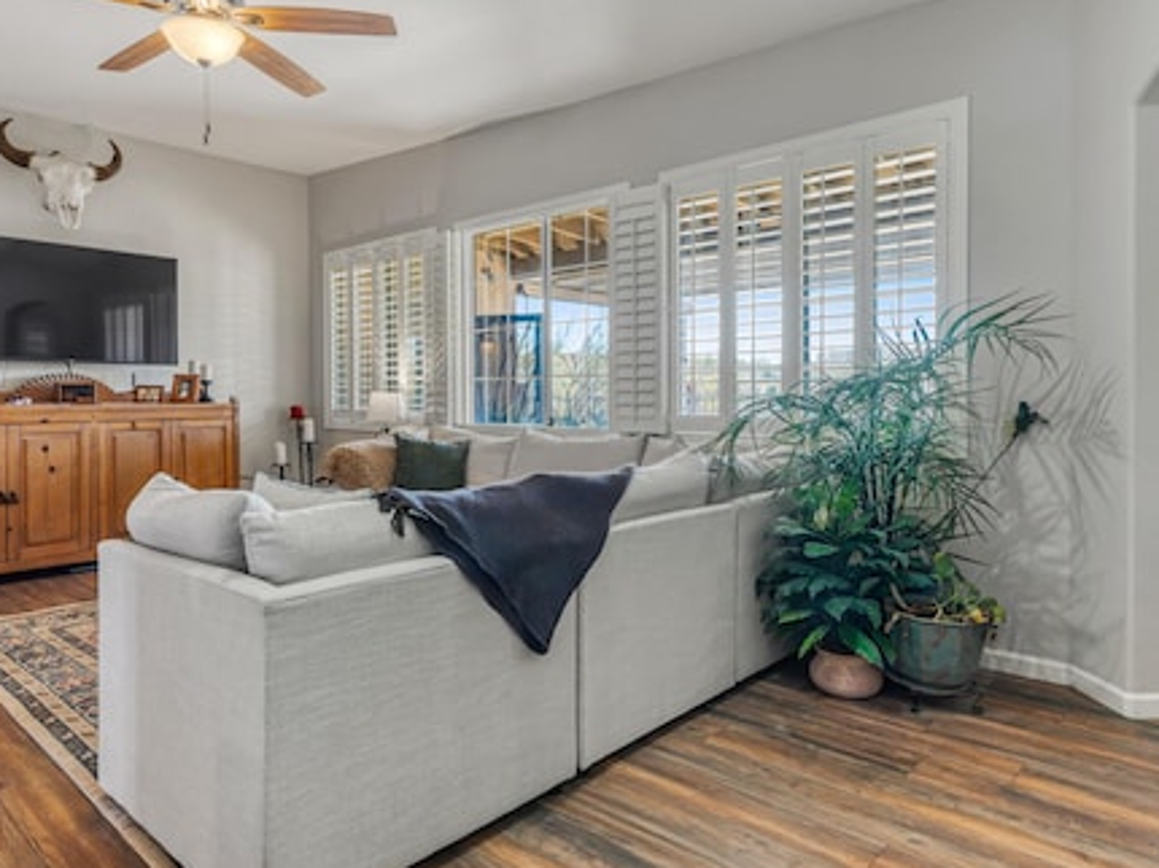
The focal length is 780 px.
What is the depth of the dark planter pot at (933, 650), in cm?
275.4
